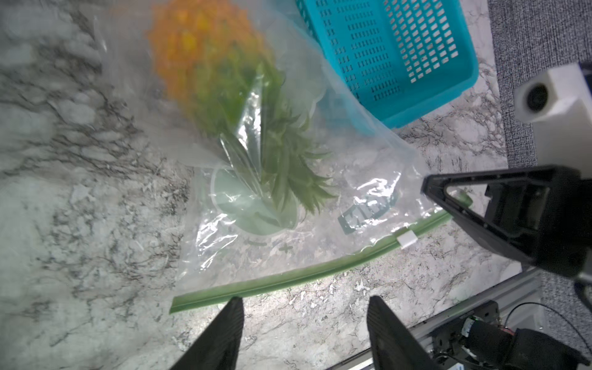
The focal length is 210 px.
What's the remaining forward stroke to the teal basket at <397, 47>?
About 15 in along the axis.
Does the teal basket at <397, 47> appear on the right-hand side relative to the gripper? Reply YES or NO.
YES.
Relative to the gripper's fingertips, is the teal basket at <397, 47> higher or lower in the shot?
In the shot, the teal basket at <397, 47> appears higher than the gripper's fingertips.
